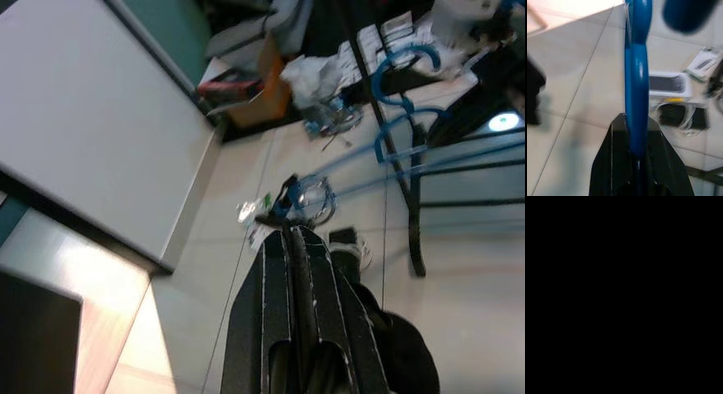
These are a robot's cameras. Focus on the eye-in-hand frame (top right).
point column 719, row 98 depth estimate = 877 millimetres.
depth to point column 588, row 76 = 911 millimetres.
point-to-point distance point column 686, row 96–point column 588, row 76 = 413 millimetres.
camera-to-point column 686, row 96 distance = 830 millimetres.
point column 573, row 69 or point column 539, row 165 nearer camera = Point column 539, row 165.
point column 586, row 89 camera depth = 883 millimetres.
